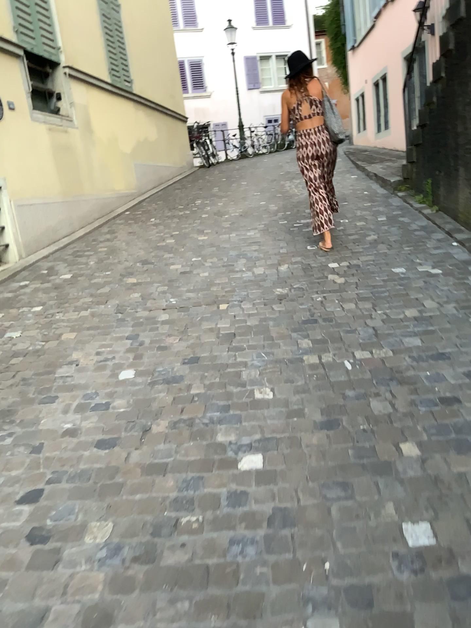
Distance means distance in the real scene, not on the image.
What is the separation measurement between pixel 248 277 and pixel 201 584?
2837mm

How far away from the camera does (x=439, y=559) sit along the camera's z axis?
60.8 inches

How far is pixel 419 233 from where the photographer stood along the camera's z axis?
4.87 m

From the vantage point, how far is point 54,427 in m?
2.40

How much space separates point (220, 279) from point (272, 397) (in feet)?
6.05

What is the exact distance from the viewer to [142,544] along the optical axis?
1.70 meters

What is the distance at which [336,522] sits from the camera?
5.62ft

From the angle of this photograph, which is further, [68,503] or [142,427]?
[142,427]

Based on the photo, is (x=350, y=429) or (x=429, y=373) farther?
(x=429, y=373)

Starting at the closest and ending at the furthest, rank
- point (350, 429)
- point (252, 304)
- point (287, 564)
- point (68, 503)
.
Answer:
point (287, 564)
point (68, 503)
point (350, 429)
point (252, 304)

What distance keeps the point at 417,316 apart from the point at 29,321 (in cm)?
261

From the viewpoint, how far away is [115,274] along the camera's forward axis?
4.61m

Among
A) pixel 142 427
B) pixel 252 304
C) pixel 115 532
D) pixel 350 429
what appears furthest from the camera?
pixel 252 304

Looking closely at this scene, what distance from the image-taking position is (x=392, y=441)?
2072 mm

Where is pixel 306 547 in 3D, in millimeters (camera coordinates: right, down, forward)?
(225, 747, 1634)

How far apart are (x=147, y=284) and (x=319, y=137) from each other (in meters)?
1.95

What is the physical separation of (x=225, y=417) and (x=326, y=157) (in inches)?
119

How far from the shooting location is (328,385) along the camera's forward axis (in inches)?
99.3

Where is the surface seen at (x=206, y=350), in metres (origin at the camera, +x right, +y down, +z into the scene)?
(-0.16, 0.25, 3.01)

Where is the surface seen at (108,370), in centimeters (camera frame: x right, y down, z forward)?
(-69, 35, 288)

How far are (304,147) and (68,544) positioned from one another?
12.4 ft

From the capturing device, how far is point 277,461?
204cm

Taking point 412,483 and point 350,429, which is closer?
point 412,483
